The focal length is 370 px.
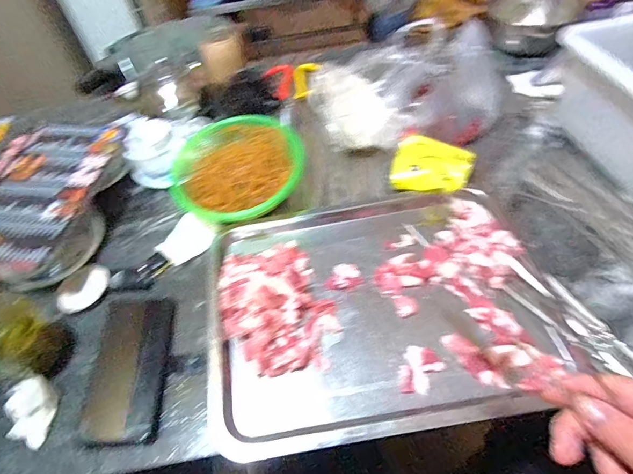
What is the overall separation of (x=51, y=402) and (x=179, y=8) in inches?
66.12

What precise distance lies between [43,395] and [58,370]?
0.029 meters

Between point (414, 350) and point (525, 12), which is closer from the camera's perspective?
point (414, 350)

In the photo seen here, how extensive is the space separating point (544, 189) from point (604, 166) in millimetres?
119

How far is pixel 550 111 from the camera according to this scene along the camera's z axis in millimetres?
678

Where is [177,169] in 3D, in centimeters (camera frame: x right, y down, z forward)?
(-20.2, -9.8, 52.0)

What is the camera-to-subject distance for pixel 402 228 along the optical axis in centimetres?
51.7

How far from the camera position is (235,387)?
1.274ft

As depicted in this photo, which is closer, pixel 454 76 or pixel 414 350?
pixel 414 350

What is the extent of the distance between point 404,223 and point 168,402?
367 mm

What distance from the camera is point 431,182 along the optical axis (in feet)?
1.740

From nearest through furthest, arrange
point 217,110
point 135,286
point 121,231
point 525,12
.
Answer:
point 135,286, point 121,231, point 217,110, point 525,12

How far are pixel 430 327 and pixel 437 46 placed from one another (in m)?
0.467

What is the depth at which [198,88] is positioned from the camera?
25.86 inches

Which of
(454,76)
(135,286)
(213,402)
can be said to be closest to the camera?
(213,402)

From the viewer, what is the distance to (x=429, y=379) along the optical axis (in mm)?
399

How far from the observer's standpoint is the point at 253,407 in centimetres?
37.7

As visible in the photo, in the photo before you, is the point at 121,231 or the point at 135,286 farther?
the point at 121,231

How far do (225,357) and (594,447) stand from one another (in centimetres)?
32.8

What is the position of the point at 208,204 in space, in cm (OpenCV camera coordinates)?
(-15.2, -4.5, 50.4)

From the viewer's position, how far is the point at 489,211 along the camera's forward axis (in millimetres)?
528

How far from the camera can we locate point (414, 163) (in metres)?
0.542

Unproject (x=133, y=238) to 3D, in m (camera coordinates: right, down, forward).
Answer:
(-0.272, 0.003, 0.527)
